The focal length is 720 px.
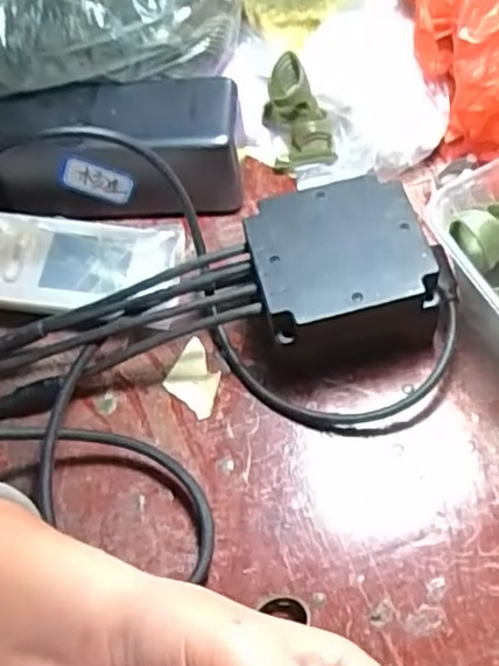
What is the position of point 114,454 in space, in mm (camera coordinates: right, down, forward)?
(-63, 58, 340)

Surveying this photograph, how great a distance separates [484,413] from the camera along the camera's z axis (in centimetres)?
32.6

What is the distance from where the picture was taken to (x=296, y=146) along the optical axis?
42.0 centimetres

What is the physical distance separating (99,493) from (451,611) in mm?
164

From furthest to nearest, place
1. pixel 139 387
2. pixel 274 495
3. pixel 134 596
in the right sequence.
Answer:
1. pixel 139 387
2. pixel 274 495
3. pixel 134 596

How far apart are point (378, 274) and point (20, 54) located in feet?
0.713

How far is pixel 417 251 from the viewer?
0.321 metres

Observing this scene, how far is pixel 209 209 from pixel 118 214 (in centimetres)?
5.0

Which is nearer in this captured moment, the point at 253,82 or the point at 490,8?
the point at 490,8

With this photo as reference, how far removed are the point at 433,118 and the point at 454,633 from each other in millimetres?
275

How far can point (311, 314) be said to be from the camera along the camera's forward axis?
0.310 m

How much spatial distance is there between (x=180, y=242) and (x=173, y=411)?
9.1 centimetres

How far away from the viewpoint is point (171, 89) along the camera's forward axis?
1.336 ft

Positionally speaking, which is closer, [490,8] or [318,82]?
[490,8]

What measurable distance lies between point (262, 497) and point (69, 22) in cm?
25.0

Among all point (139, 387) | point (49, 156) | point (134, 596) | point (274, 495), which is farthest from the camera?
point (49, 156)

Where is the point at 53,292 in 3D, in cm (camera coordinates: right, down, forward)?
(-9.7, -1.9, 37.4)

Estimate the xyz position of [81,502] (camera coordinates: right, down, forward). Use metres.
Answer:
(-0.076, 0.078, 0.329)

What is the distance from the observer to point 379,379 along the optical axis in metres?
0.344

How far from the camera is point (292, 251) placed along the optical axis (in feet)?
1.088

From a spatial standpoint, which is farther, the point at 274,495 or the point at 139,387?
the point at 139,387

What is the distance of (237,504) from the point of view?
0.320 m

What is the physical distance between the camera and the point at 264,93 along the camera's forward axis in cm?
43.4
